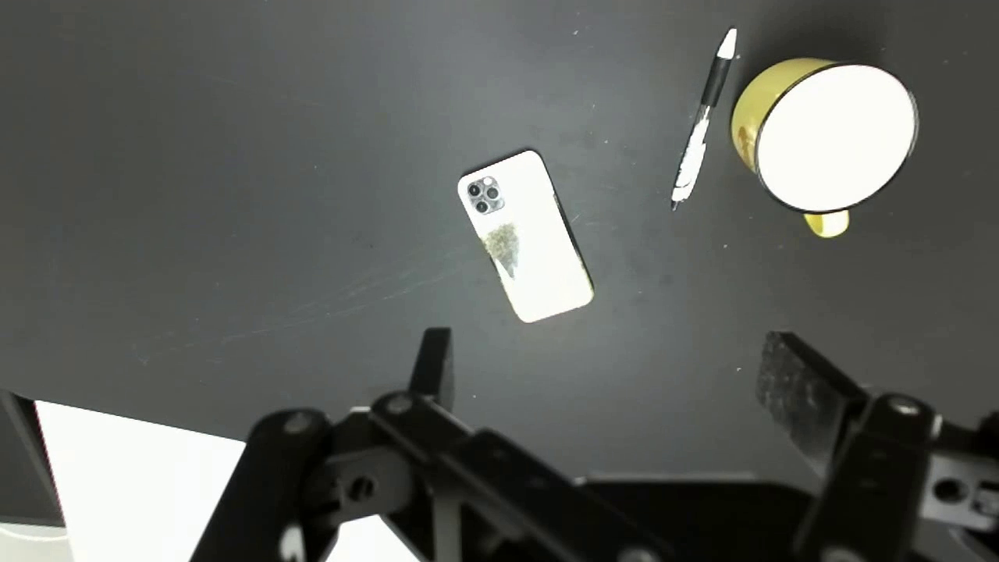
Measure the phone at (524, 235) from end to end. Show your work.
Physical size ≈ 15.0 cm
Edge pixels: (495, 164), (556, 313)
Apparent size = √((556 - 495)² + (313 - 164)²) = 161 px
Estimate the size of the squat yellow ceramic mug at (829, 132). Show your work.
Physical size ≈ 11.1 cm
Edge pixels: (763, 72), (886, 183)
Apparent size = √((886 - 763)² + (183 - 72)²) = 166 px
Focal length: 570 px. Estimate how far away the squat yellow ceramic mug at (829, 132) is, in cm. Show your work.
Depth = focal length × physical size / apparent size = 570 × 11.1 / 166 = 38.1 cm
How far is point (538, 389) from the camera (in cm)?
58.1
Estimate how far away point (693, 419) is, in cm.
57.9
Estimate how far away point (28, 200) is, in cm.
53.8
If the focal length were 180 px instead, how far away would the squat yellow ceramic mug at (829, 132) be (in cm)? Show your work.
Depth = focal length × physical size / apparent size = 180 × 11.1 / 166 = 12.0 cm
